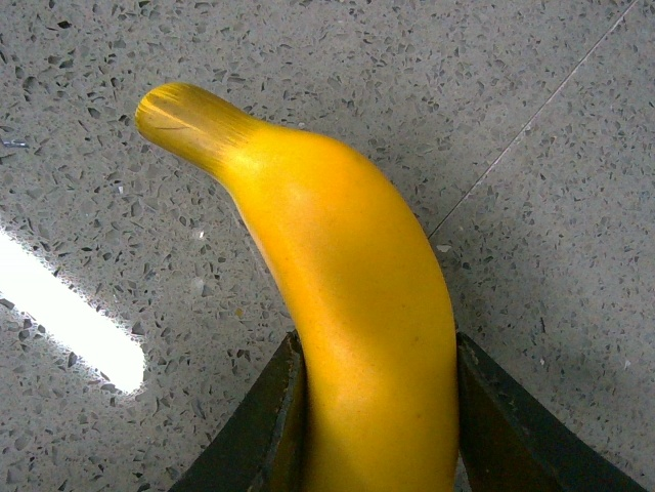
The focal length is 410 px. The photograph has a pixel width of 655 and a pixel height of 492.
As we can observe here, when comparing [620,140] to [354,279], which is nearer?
[354,279]

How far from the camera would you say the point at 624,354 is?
0.474ft

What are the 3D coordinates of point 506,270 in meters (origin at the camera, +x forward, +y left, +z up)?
(0.134, -0.059, -0.006)

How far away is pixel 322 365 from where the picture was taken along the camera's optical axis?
80 millimetres

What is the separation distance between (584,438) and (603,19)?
0.492 feet

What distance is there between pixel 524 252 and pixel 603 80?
73 millimetres

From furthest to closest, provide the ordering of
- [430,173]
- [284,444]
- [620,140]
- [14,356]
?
[620,140], [430,173], [14,356], [284,444]

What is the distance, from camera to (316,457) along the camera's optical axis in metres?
0.08

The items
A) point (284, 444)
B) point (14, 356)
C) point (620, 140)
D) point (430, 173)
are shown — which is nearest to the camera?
point (284, 444)

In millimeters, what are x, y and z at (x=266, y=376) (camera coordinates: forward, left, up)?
(80, 12, -25)

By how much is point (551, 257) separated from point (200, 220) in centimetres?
11.5

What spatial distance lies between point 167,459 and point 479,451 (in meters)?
0.08

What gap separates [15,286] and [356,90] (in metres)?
0.11

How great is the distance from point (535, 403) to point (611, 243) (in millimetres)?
103

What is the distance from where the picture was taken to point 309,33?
120 millimetres

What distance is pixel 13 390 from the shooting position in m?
0.10

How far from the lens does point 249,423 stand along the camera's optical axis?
69 mm

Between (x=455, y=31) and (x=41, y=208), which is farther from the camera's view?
(x=455, y=31)

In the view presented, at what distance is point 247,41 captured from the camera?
0.12 meters

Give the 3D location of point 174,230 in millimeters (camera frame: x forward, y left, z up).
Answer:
(109, 41, 6)

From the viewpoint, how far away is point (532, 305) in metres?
0.14

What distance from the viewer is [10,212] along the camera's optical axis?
0.10 m

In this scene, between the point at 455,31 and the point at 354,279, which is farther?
the point at 455,31
